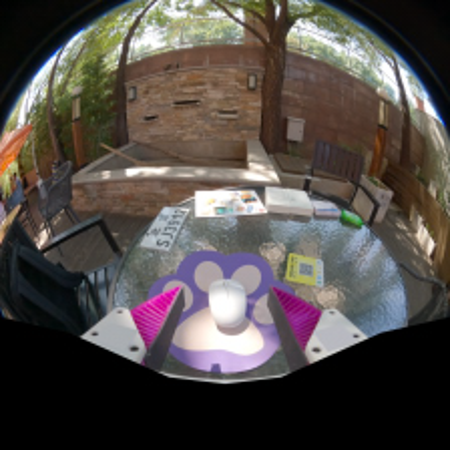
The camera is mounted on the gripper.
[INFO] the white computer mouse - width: 2 in
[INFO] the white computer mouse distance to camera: 9 in
